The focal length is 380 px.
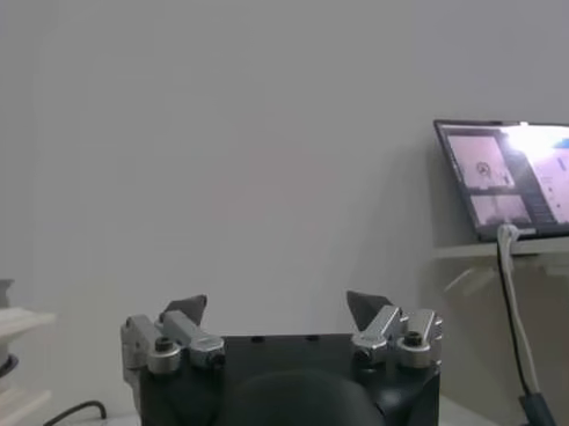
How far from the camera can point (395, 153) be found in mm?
724

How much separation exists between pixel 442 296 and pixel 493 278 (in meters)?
0.104

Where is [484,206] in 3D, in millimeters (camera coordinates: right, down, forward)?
(338, -10, 657)

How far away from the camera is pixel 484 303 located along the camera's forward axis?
2.001 ft

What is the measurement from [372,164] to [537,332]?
36.5 centimetres

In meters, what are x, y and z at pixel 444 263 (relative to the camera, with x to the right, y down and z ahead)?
(0.277, 0.088, 0.672)

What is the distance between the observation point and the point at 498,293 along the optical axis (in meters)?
0.583

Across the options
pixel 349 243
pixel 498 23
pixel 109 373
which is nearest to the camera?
pixel 109 373

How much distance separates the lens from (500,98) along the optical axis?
2.620 ft

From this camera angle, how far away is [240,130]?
0.664 metres

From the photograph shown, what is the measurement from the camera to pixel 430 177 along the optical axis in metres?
0.737

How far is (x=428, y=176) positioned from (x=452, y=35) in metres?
0.303

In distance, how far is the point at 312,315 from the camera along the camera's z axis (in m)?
0.655

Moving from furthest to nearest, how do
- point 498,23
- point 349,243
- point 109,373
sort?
point 498,23
point 349,243
point 109,373

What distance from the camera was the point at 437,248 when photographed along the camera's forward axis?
0.675 meters

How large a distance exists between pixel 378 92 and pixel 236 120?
0.276 meters

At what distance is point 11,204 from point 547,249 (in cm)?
76.1

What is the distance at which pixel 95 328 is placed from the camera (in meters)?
0.585

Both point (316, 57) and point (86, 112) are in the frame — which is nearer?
point (86, 112)

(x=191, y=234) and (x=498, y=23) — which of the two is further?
(x=498, y=23)

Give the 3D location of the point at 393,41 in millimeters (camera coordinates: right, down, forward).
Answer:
(210, -333, 751)

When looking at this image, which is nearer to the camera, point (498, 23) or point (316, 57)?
point (316, 57)

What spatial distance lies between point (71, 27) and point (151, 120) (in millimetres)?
207
